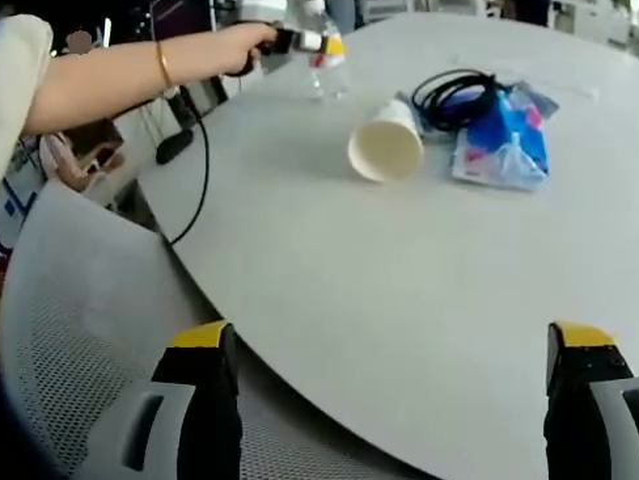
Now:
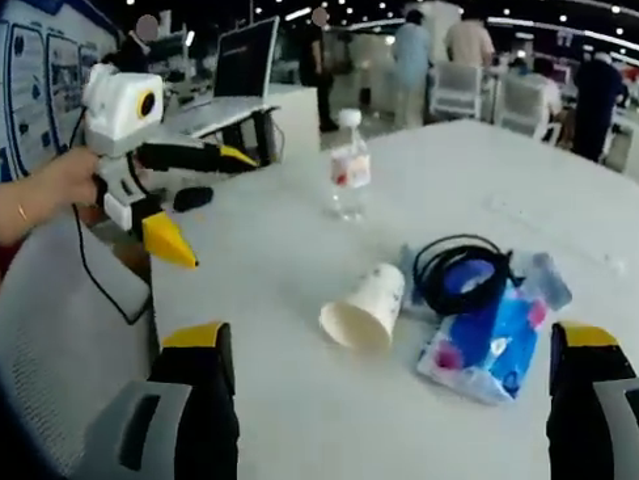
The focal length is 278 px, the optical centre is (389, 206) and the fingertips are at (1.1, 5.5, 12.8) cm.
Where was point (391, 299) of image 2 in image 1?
[408, 119]
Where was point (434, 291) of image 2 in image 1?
[439, 115]
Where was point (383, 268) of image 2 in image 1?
[389, 101]
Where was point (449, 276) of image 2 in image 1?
[447, 103]
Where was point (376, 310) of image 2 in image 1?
[402, 121]
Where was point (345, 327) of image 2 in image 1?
[372, 159]
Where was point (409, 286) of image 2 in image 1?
[415, 118]
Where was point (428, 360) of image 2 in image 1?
[459, 164]
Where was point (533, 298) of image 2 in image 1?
[526, 106]
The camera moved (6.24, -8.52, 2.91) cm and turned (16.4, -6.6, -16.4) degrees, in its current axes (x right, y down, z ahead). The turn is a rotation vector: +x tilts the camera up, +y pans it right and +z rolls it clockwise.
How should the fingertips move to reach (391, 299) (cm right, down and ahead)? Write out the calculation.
In image 1: (408, 119)
Lens distortion: too large to triangulate
Estimated depth ≈ 24.7 cm
Right of the camera ≈ 0.2 cm
Down from the camera ≈ 8.7 cm
Offset = (right, down, depth) - fingertips = (0.2, 8.7, 24.7) - (1.1, 5.5, 12.8) = (-0.9, 3.2, 11.9) cm
Between the fingers? no
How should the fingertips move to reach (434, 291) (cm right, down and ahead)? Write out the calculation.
In image 1: (439, 115)
Lens distortion: too large to triangulate
Estimated depth ≈ 29.5 cm
Right of the camera ≈ 5.0 cm
Down from the camera ≈ 9.5 cm
Offset = (right, down, depth) - fingertips = (5.0, 9.5, 29.5) - (1.1, 5.5, 12.8) = (3.9, 4.0, 16.7) cm
Between the fingers? no
